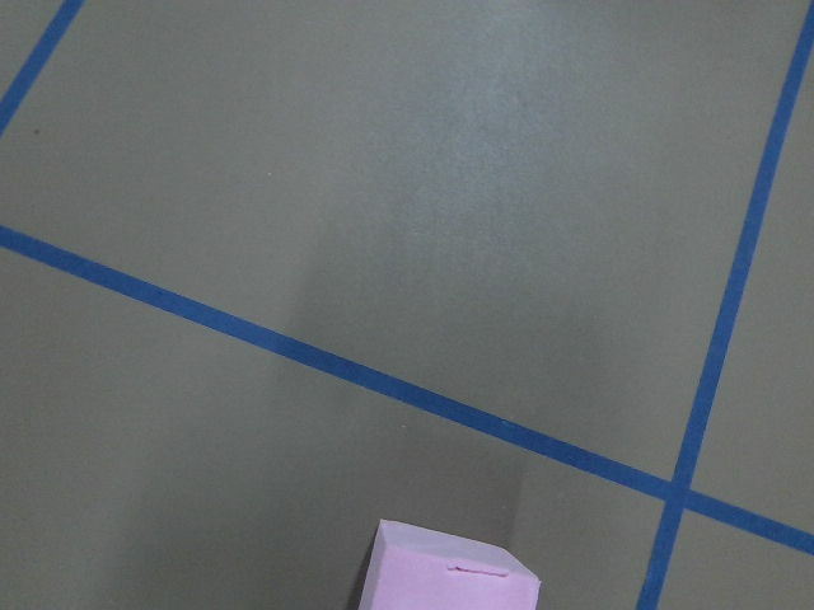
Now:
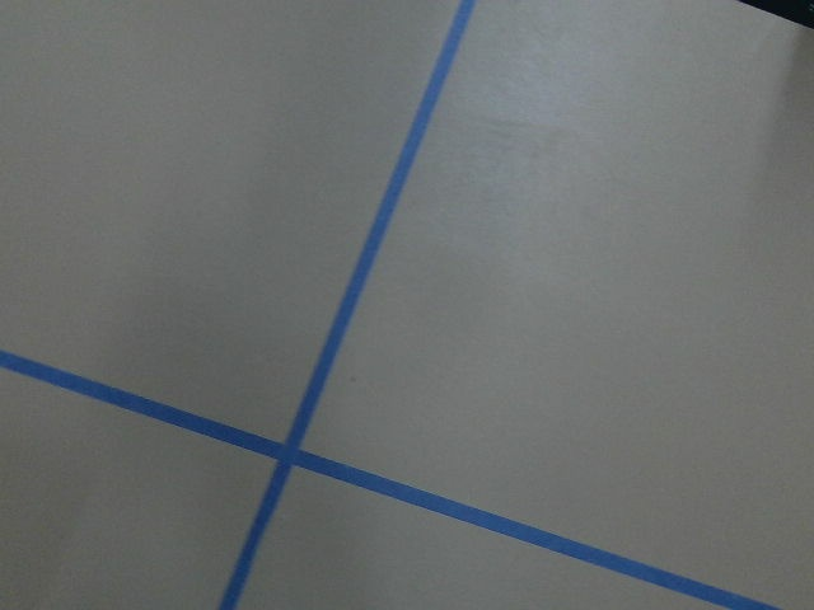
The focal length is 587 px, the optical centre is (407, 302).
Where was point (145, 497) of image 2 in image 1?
out of view
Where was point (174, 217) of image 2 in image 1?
out of view
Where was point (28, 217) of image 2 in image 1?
out of view
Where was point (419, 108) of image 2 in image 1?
out of view
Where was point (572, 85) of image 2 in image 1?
out of view
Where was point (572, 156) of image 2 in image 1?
out of view
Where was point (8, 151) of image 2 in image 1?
out of view
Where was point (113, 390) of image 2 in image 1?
out of view
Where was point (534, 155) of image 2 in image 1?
out of view
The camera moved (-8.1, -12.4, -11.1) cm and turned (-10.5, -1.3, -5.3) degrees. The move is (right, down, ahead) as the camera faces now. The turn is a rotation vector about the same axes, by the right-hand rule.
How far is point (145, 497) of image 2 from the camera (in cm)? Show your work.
Same point in image 1: out of view, so can't triangulate
Depth by eye ~ 36.8 cm
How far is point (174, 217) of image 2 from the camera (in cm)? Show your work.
Same point in image 1: out of view, so can't triangulate
Depth by eye ~ 37.5 cm
